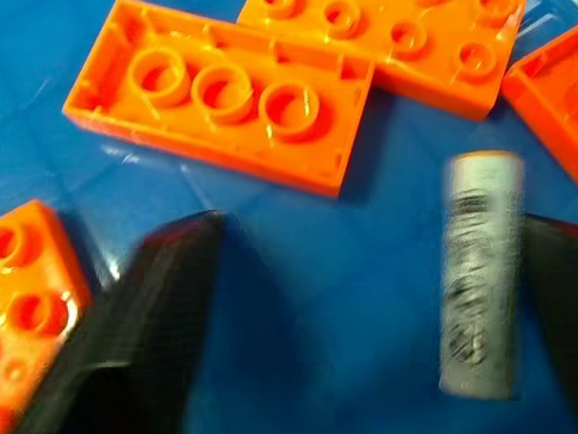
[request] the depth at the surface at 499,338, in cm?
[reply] approximately 8.9 centimeters
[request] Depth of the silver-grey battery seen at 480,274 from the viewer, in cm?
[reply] approximately 9.2 centimeters
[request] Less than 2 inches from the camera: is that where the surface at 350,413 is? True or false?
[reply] false
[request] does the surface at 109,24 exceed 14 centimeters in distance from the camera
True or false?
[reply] false
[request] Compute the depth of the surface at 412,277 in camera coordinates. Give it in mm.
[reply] approximately 102 millimeters
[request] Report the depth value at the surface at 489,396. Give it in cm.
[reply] approximately 8.9 centimeters
